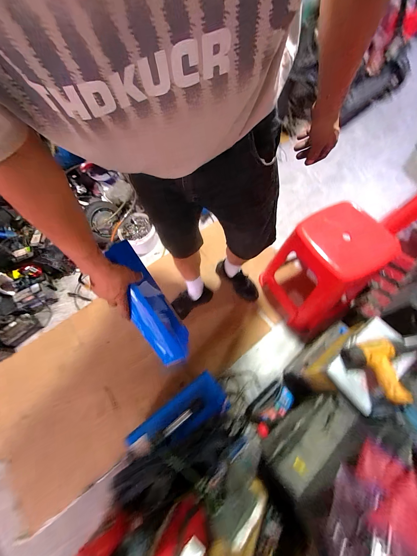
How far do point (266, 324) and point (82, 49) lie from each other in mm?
1088

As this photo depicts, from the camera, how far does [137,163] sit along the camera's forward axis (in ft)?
1.142

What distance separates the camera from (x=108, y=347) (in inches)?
43.45

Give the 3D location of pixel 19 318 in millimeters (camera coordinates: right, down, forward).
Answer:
(-922, 199, 1072)

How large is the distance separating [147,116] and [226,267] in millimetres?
904

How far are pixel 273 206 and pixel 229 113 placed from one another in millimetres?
434

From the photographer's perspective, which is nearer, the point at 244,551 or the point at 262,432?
the point at 244,551

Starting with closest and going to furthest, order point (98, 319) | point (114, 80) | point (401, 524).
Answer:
1. point (114, 80)
2. point (401, 524)
3. point (98, 319)

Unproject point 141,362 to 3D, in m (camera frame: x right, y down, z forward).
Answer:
(-0.334, 0.419, 1.094)

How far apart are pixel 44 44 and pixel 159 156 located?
0.167 meters

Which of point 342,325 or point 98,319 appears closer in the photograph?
point 342,325

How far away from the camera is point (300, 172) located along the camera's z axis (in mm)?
1592

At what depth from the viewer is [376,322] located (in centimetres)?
71.3

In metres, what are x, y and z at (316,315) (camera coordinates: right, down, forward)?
(0.481, 0.165, 0.976)

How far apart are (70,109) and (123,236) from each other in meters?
1.093

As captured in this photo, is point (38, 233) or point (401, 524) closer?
point (401, 524)

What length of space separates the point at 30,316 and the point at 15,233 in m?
0.549

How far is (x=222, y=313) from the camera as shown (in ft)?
4.130

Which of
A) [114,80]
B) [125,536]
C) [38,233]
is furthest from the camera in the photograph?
[38,233]

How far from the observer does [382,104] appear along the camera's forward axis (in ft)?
6.238

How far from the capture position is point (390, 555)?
12.58 inches

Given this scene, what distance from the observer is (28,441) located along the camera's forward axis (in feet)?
2.943

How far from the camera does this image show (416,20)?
59.53 inches
